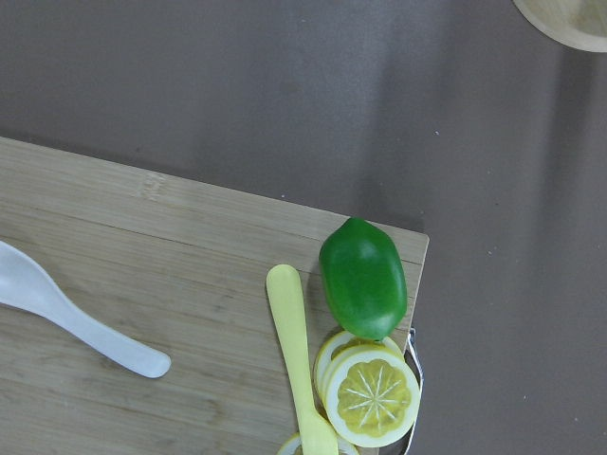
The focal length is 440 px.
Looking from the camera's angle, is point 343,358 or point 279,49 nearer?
point 343,358

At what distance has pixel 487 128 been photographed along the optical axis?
30.9 cm

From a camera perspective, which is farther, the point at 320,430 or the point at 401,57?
the point at 401,57

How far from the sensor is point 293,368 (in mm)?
278

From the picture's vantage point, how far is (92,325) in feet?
0.886

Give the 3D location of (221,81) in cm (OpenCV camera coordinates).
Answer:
(-5.9, -10.3, 31.0)

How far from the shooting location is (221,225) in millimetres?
290

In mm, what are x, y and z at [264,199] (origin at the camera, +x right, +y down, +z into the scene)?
(-27, -18, 291)

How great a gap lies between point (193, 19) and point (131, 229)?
155 millimetres

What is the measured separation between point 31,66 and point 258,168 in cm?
17.5

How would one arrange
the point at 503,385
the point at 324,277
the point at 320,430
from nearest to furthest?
the point at 324,277
the point at 320,430
the point at 503,385

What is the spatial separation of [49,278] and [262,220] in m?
0.137

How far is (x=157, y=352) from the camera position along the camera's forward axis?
28.1cm

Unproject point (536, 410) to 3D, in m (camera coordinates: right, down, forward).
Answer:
(0.159, 0.127, 0.300)

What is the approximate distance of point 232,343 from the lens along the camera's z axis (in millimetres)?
285

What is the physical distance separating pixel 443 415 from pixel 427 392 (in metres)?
0.019

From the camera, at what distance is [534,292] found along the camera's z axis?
304 mm

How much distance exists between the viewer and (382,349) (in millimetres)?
272

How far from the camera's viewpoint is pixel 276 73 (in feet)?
1.018

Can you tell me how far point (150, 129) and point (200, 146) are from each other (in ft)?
0.122

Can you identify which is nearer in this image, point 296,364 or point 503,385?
point 296,364

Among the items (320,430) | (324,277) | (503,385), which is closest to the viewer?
(324,277)

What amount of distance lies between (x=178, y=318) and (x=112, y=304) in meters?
0.044
